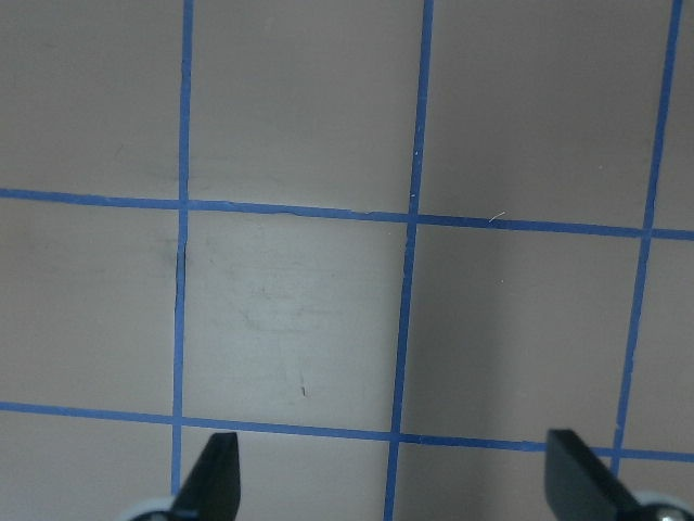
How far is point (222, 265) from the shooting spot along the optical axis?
1.741 feet

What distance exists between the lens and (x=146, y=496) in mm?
563

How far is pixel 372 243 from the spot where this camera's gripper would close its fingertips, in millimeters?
371

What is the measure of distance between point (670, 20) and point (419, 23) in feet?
0.810

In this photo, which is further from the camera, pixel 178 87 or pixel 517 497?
pixel 517 497

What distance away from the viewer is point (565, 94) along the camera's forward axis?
19.71 inches

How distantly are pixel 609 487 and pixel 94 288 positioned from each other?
0.541 metres

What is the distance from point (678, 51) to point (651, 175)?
0.123 meters

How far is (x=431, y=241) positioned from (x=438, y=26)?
21.4cm

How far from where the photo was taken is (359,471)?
1.809ft

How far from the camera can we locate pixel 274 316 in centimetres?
53.5

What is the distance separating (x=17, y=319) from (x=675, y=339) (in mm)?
703

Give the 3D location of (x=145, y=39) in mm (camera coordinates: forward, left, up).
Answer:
(507, 209, 223)

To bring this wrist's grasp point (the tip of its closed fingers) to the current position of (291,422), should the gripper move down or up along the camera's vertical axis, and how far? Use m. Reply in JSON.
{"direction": "down", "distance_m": 0.120}

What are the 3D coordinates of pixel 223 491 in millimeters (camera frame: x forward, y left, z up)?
(130, 33, -60)

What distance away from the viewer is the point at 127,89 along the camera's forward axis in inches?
20.20

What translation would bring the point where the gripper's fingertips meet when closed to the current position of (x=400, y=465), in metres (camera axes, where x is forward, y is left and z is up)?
(0.389, -0.042, -0.167)

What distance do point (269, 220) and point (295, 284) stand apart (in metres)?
0.073

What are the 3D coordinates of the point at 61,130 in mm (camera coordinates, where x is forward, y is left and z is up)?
(520, 302, 134)

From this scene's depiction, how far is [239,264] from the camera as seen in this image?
1.739 ft

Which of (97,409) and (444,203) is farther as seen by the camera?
(97,409)

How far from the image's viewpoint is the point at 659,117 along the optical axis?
1.641ft

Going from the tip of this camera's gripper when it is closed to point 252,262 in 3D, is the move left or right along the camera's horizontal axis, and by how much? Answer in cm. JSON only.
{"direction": "left", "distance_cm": 11.7}

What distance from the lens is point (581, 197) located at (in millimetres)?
511
